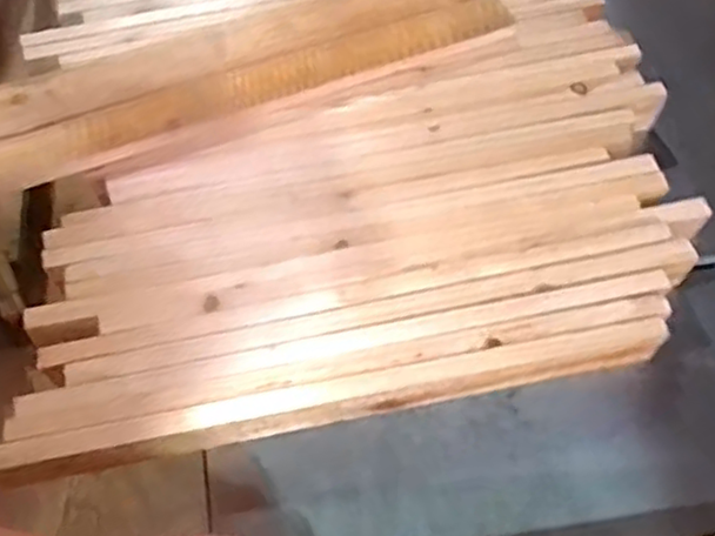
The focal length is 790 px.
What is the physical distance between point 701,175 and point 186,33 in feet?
1.652

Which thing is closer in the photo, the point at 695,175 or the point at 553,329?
the point at 553,329

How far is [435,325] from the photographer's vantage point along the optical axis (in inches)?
23.82

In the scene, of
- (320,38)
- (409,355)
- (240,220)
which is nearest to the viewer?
(409,355)

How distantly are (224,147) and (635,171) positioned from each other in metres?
0.356

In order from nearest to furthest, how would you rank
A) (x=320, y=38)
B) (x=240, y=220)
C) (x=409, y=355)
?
1. (x=409, y=355)
2. (x=240, y=220)
3. (x=320, y=38)

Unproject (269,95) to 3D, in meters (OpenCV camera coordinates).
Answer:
(-0.078, -0.154, 0.704)

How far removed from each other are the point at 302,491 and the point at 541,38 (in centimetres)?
47.7

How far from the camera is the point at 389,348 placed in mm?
596

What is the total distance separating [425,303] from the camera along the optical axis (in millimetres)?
613

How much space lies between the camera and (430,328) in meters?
0.604

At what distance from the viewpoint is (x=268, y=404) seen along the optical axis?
0.571 meters

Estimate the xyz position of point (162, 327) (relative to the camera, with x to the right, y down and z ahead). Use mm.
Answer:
(-149, 45, 599)

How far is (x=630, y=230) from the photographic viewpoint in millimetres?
651

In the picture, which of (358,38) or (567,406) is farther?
(358,38)

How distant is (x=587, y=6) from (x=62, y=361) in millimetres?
596

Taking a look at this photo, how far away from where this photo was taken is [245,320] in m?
0.605

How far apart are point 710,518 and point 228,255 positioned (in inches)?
16.41

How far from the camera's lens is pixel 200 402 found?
1.864 feet

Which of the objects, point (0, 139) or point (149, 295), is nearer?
point (149, 295)

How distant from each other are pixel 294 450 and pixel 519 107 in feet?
1.201

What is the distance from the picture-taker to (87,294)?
2.026ft

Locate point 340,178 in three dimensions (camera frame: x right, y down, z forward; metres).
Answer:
(-0.015, -0.077, 0.675)
